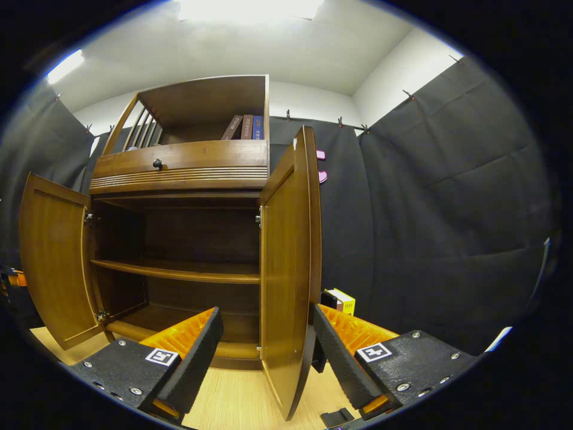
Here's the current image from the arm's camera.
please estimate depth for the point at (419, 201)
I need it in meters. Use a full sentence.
The distance between the lens and the point at (419, 201) is 0.800 meters.

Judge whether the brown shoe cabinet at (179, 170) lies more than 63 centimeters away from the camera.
no

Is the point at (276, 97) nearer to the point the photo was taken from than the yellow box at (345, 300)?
no

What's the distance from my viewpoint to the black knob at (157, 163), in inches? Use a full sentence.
In this image, the depth of the black knob at (157, 163) is roughly 15.3 inches.

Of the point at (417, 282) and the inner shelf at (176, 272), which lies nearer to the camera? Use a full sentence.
Of the point at (417, 282) and the inner shelf at (176, 272), the camera is closer to the inner shelf at (176, 272).

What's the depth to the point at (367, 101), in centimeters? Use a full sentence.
Relative to the camera, the point at (367, 101) sits at a depth of 179.1 centimeters.

